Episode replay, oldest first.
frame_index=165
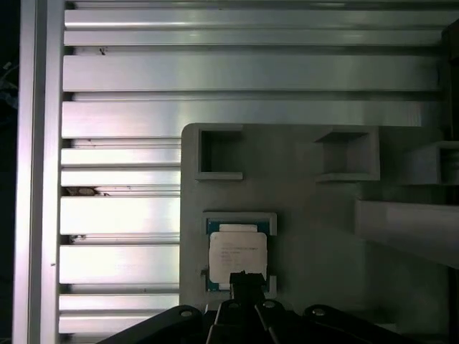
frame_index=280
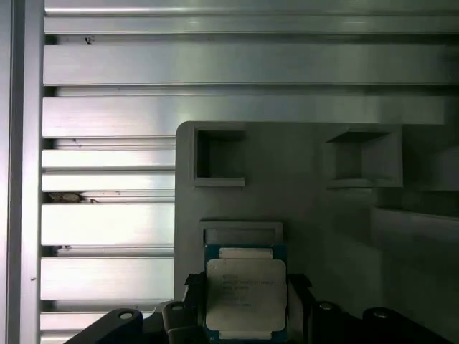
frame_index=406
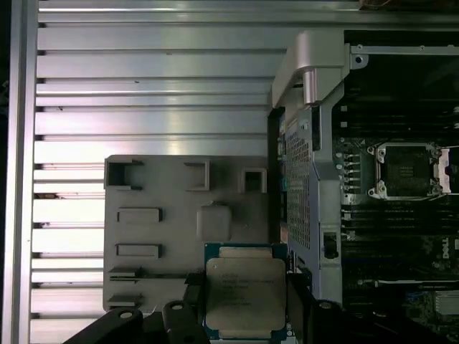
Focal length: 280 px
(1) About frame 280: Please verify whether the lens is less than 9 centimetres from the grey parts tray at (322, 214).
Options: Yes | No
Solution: No
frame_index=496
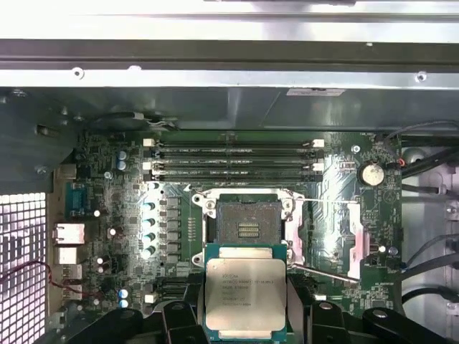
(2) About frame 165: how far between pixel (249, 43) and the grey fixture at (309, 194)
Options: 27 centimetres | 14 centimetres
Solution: 14 centimetres
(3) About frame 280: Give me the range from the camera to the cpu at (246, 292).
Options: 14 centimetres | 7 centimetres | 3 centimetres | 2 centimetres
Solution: 14 centimetres
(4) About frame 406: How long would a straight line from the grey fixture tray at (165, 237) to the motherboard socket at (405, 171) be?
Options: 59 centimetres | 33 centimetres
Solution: 33 centimetres
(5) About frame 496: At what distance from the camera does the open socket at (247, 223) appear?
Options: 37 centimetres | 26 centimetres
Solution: 26 centimetres
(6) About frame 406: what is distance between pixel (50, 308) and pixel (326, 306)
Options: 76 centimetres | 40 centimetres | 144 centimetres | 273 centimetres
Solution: 40 centimetres
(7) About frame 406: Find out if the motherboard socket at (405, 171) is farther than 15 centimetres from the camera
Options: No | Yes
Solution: Yes
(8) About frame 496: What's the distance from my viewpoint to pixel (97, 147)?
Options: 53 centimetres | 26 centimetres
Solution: 26 centimetres
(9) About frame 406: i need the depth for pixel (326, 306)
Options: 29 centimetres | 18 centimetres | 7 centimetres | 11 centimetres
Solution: 11 centimetres
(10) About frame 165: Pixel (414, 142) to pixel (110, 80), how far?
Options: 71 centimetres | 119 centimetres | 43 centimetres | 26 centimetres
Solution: 26 centimetres
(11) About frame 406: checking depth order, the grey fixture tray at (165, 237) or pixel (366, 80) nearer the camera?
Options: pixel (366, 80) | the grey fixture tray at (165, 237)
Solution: pixel (366, 80)
